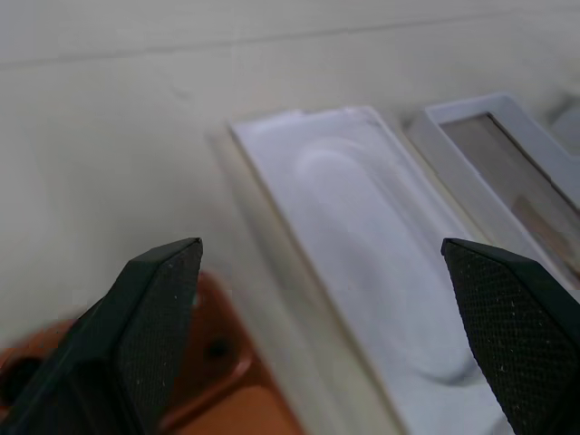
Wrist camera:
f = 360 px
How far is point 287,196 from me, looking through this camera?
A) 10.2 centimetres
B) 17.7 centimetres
B)
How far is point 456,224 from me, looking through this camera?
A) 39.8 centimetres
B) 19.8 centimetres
B)
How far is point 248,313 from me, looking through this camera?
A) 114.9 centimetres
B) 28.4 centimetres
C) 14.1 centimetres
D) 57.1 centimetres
C)
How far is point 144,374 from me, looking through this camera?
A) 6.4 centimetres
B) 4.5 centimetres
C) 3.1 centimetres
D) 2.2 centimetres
A)
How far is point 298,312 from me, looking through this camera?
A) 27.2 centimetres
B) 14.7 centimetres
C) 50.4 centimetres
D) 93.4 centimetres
B)
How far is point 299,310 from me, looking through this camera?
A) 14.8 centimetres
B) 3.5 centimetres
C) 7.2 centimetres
A)
